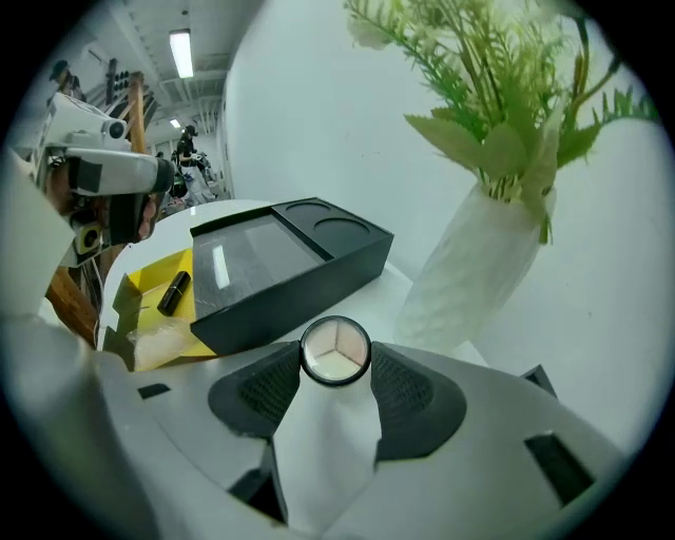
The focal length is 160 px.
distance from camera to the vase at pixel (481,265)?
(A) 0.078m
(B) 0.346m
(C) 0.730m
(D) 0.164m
(A)
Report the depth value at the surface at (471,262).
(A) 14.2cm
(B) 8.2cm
(B)
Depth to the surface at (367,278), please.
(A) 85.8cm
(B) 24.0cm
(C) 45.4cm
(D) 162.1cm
(B)
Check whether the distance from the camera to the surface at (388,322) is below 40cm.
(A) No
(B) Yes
(B)
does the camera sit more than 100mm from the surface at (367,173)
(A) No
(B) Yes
(B)
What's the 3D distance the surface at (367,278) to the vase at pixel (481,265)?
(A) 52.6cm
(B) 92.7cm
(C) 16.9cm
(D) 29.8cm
(C)
